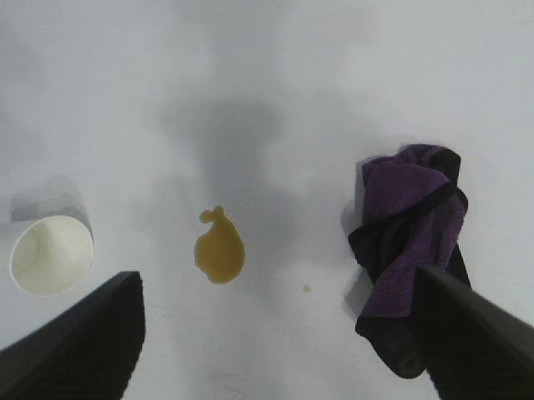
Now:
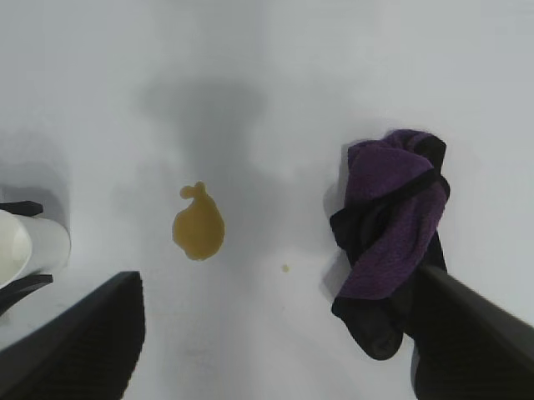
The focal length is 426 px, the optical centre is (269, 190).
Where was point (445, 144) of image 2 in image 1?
[460, 157]
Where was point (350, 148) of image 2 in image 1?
[364, 166]
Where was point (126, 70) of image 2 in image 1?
[142, 102]
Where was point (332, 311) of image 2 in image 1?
[356, 330]
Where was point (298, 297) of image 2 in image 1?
[321, 317]
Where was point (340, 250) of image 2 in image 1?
[360, 268]
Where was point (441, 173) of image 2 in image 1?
[458, 186]
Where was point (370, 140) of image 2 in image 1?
[384, 156]
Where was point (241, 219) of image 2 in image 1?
[260, 241]
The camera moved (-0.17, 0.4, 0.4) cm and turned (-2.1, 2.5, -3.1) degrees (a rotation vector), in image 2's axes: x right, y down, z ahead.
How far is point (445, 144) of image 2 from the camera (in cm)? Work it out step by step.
Same point in image 1: (460, 157)
Lens distortion: small
Without the rotation = (460, 157) rotated by (2.1, -2.5, 3.1) degrees = (441, 152)
Shift in y = 152 - 144 = 8 px, too small to triangulate
Depth: about 26.7 cm
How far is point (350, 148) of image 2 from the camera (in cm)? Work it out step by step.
Same point in image 1: (364, 166)
Lens distortion: small
Without the rotation = (364, 166) rotated by (2.1, -2.5, 3.1) degrees = (346, 155)
Shift in y = 155 - 148 = 7 px, too small to triangulate
Depth: about 27.5 cm
